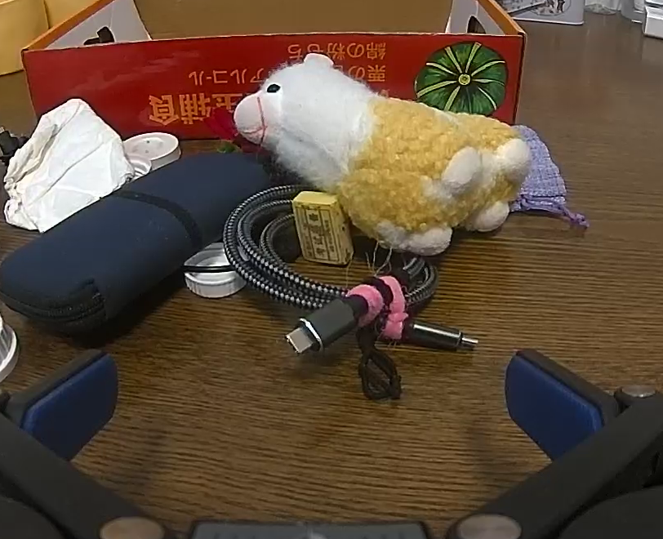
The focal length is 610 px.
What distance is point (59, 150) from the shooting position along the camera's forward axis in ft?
1.05

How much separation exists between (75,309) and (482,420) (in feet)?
0.50

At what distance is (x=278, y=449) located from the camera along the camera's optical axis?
19.7cm

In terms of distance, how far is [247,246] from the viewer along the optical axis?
233 mm

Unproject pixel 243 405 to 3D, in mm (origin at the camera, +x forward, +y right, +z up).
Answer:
(212, -31, -49)

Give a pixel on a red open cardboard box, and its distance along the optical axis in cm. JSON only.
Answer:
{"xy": [206, 64], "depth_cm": 34.7}

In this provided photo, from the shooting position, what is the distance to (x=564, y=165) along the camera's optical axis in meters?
0.35

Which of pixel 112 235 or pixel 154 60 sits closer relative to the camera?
pixel 112 235

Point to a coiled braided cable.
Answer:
[315, 265]

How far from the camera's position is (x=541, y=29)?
60.4 centimetres

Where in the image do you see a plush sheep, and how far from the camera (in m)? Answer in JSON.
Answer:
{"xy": [398, 175], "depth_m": 0.231}

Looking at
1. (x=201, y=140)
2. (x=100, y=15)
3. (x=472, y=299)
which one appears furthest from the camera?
(x=100, y=15)

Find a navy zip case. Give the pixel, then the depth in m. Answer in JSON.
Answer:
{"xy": [136, 247], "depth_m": 0.232}

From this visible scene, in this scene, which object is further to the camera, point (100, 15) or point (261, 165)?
point (100, 15)

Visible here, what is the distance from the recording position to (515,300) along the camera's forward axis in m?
0.25

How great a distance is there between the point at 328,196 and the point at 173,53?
0.522ft

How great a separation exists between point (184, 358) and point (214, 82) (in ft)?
0.64

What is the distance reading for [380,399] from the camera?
213 mm

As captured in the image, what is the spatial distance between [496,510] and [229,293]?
0.667ft

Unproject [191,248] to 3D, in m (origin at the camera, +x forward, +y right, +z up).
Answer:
(0.249, -0.058, 0.008)

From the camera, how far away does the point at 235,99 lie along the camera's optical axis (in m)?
0.36
